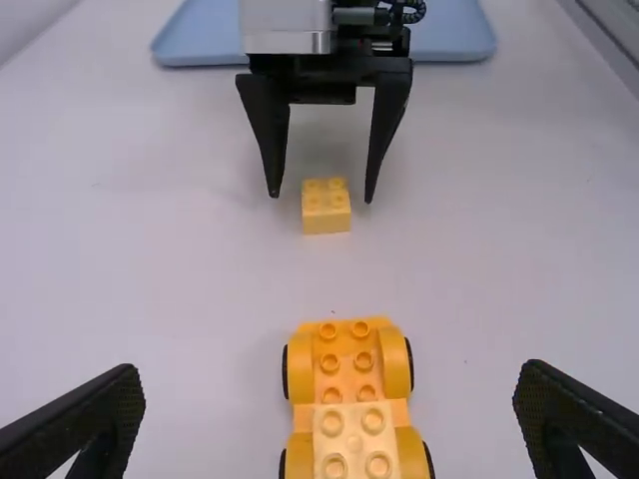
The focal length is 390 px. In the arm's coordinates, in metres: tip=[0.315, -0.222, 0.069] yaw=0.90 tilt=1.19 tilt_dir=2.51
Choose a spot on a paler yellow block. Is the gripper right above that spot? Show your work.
Paler yellow block: pixel (354, 441)
Going straight down, the gripper lands at: (348, 455)
Offset right in the picture ~ 0.003 m
Offset up in the picture ~ 0.005 m
Picture right, in the arm's axes = (cos(yaw), sin(yaw)) = (cos(0.90), sin(0.90)) = (0.622, 0.783)
Picture up, in the arm's axes = (-sin(yaw), cos(yaw)) = (-0.783, 0.622)
Move = offset right * picture right + offset up * picture up = 0.003 * (0.622, 0.783) + 0.005 * (-0.783, 0.622) = (-0.002, 0.005) m
Goal = tip + move = (0.315, -0.222) + (-0.002, 0.005) = (0.313, -0.217) m
Length of the move = sqrt((-0.002)**2 + 0.005**2) = 0.005 m
Lined up (within 0.02 m)? 0.005 < 0.02, so yes
